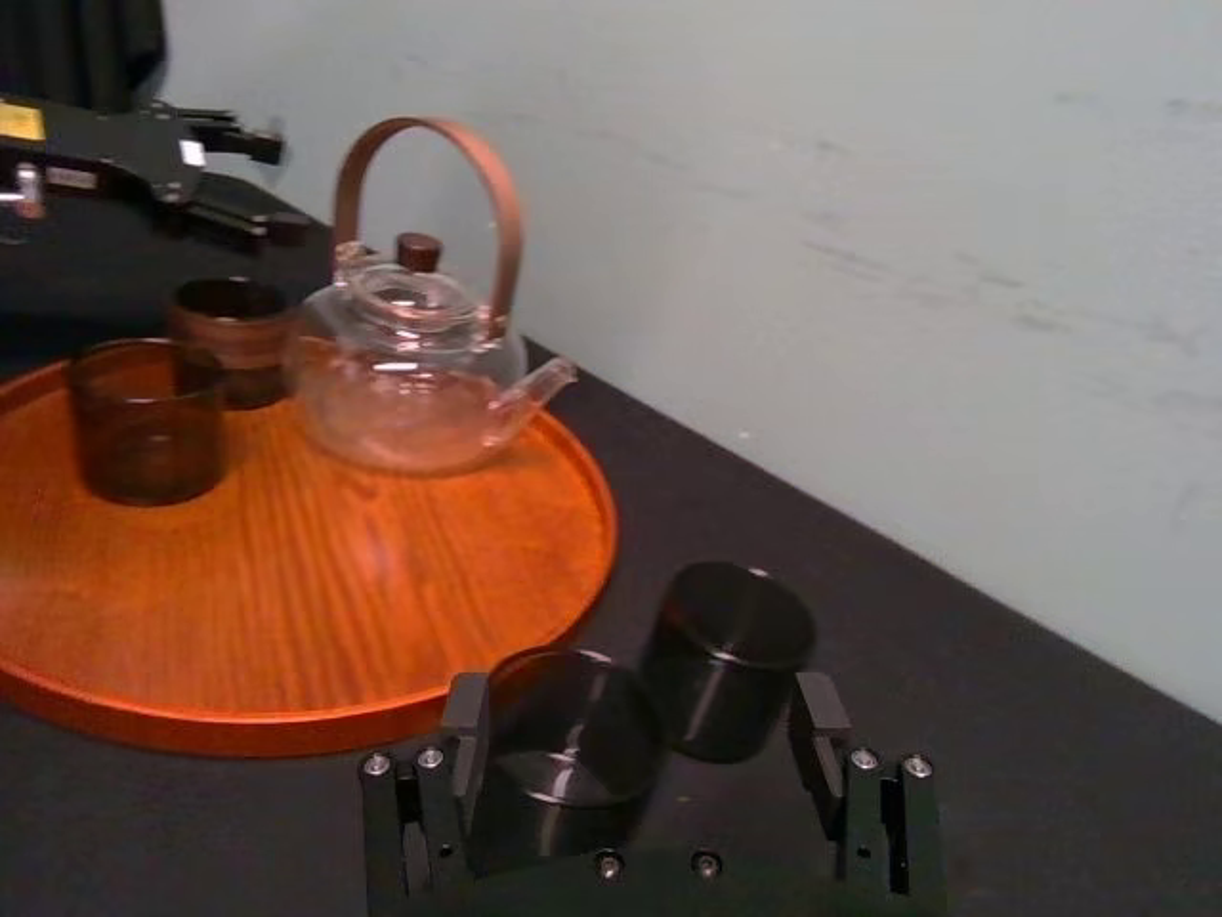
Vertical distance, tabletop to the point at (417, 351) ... 8 cm
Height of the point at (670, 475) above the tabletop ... 0 cm
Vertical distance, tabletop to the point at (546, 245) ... 8 cm
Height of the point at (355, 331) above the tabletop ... 8 cm
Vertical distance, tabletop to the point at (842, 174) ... 20 cm
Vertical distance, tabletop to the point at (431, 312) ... 9 cm
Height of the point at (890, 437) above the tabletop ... 6 cm
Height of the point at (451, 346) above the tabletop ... 8 cm
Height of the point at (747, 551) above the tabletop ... 0 cm
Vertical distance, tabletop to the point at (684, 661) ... 5 cm
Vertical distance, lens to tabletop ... 25 cm
